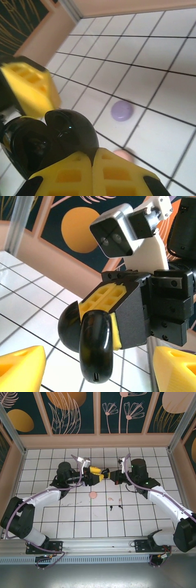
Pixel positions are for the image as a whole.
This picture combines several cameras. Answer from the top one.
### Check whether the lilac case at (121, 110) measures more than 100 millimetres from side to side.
No

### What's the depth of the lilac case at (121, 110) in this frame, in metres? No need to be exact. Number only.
0.36

